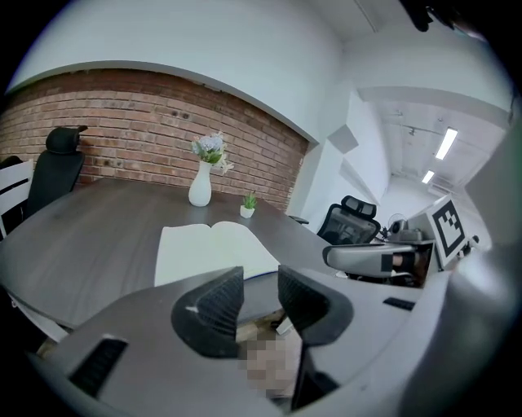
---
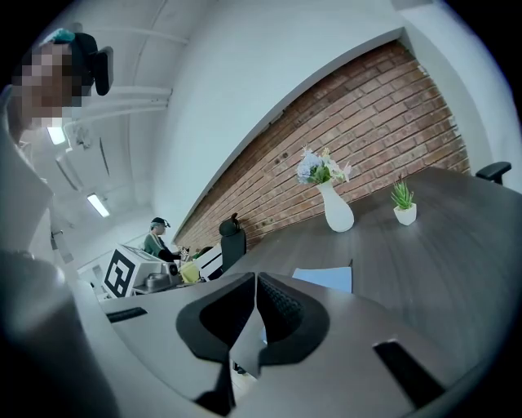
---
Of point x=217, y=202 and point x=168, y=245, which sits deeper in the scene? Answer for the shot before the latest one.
Point x=217, y=202 is more distant.
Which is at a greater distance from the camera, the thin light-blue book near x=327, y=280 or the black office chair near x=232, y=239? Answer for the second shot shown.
That's the black office chair.
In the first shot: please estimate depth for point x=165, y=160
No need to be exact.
I'd say 63 centimeters.
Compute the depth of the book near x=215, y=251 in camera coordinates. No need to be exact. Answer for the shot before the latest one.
I'd estimate 29 centimeters.
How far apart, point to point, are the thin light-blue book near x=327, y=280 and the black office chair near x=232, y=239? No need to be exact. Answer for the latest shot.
Close to 92 centimeters.
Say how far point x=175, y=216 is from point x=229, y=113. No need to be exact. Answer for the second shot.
That's roughly 210 centimeters.
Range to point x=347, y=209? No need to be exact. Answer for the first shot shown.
Point x=347, y=209 sits about 111 centimeters away.
